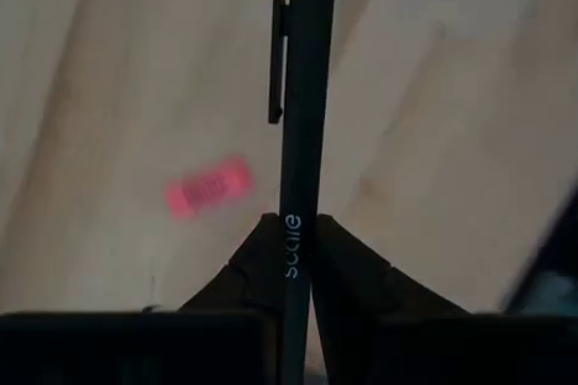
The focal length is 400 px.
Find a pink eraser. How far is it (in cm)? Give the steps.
Location: (220, 183)
Edge pixels: (169, 206), (249, 171)
Apparent size = √((249 - 169)² + (206 - 171)²) = 87 px
Real size ≈ 5.2 cm
Depth = focal length × real size / apparent size = 400 × 5.2 / 87 = 23.9 cm
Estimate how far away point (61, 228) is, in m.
0.23
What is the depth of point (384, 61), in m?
0.23
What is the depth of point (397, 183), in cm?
25.8
